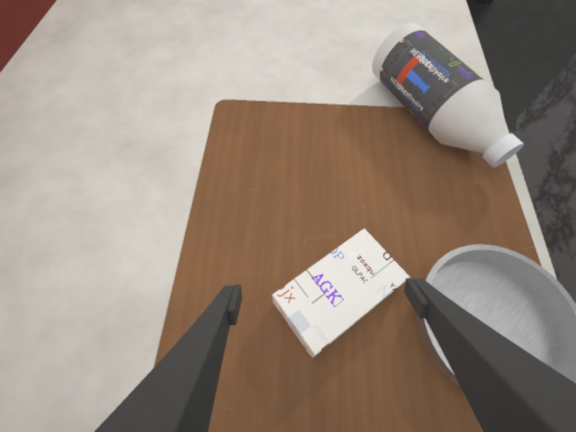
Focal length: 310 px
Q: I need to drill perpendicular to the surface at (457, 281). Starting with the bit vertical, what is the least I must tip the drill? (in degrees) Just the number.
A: 0
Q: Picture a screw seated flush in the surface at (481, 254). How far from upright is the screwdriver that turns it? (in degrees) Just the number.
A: 81
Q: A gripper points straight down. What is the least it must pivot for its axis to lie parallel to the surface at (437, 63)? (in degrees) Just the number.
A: 72
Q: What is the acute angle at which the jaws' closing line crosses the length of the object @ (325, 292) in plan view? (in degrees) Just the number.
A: 35
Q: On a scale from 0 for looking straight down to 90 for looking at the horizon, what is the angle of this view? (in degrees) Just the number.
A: 28
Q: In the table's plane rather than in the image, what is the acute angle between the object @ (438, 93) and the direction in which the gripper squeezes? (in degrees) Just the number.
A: 64
